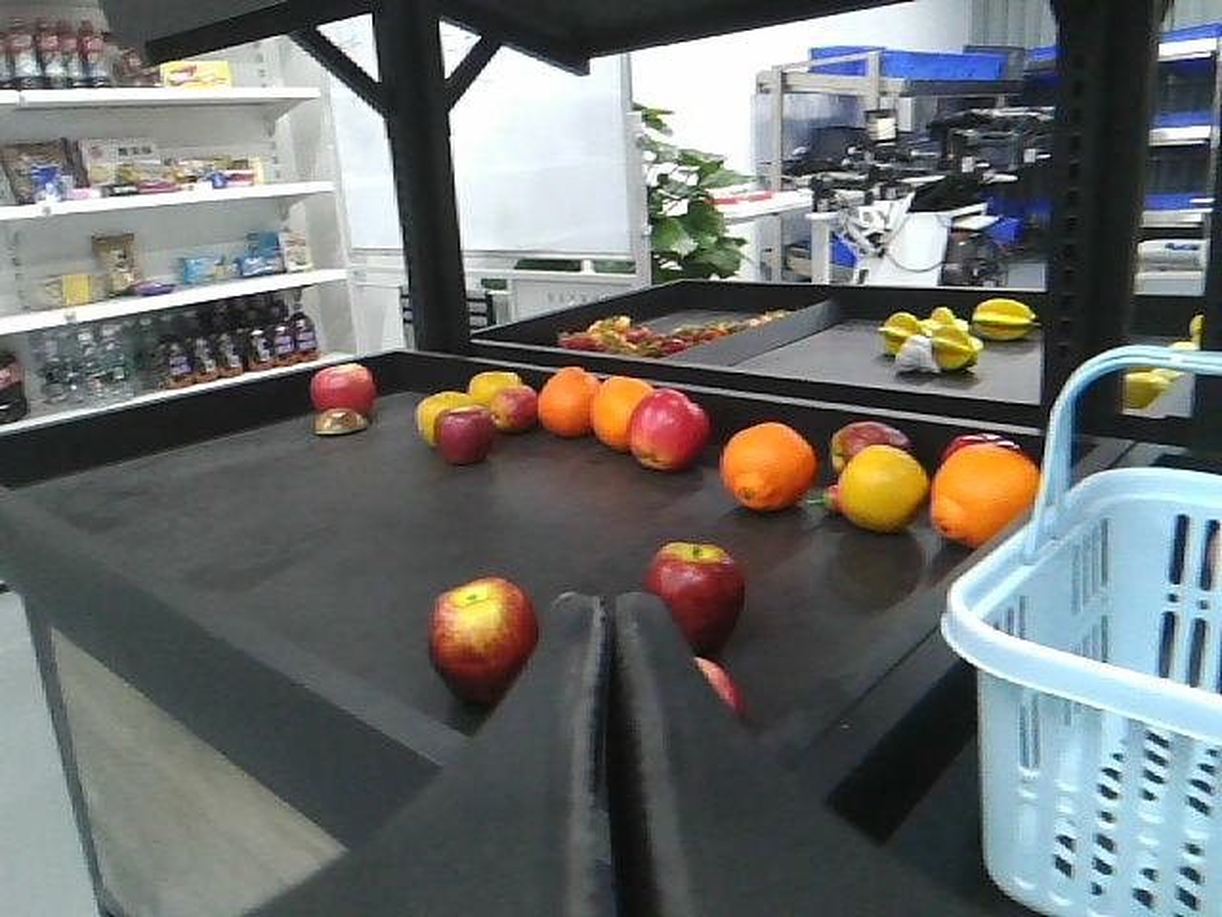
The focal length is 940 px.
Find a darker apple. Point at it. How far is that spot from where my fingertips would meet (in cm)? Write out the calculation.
Where the fingertips would meet: pixel (606, 667), depth ≈ 12.0 cm
Darker apple: pixel (464, 428), depth ≈ 118.5 cm
Forward = object depth − fingertip depth = 118.5 − 12.0 = 106.5 cm
Right of the fingertips ≈ -17.7 cm
Down from the fingertips ≈ -3.4 cm
Total distance = √(forward² + right² + down²) = √(106.5² + (-17.7)² + (-3.4)²) = 108.0 cm
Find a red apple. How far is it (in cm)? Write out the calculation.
Position in the image: (669, 425)
Edges: (647, 465), (686, 397)
Apparent span = √((686 − 647)² + (465 − 397)²) = 78 px
Physical span ≈ 9.2 cm
Distance = focal length × physical span ÷ apparent span = 940 × 9.2 ÷ 78 = 110.9 cm
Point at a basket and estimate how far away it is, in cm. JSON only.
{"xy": [1089, 621], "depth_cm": 57.6}
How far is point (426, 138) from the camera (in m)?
1.545
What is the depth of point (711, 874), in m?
0.063
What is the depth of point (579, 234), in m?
2.228
